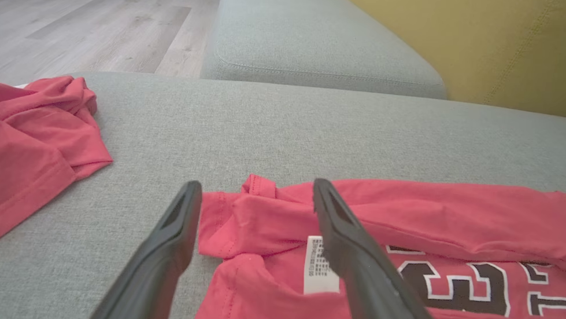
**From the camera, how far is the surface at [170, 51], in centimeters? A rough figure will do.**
142

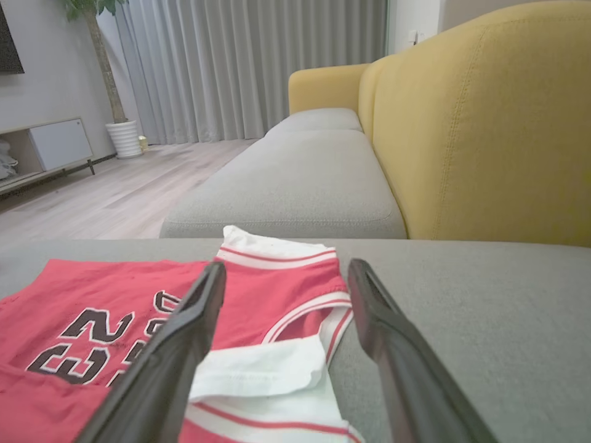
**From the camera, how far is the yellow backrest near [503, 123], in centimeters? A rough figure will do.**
47

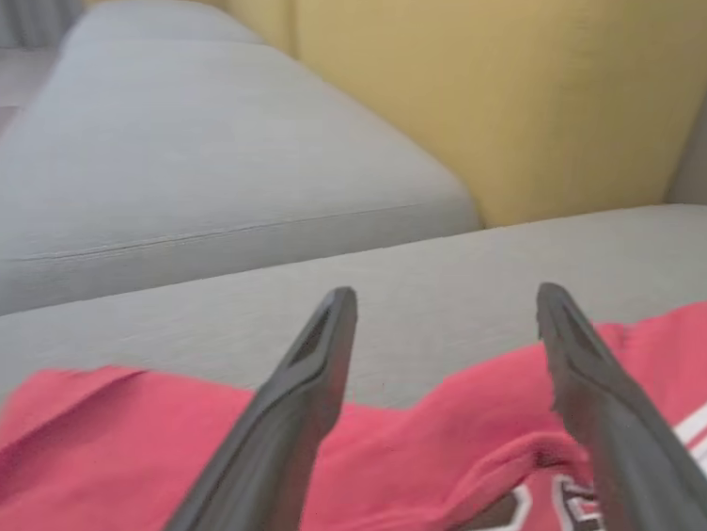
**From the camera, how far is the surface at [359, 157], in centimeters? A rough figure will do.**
62

